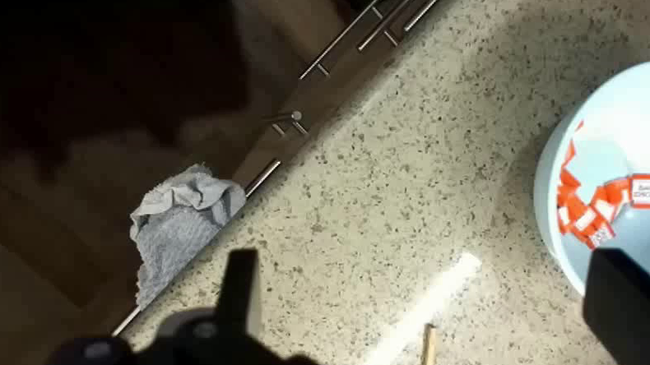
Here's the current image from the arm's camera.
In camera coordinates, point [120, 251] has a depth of 48.3 inches.
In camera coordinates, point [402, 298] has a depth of 18.3 inches.
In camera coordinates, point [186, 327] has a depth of 4.4 inches.
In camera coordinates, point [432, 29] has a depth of 18.1 inches.
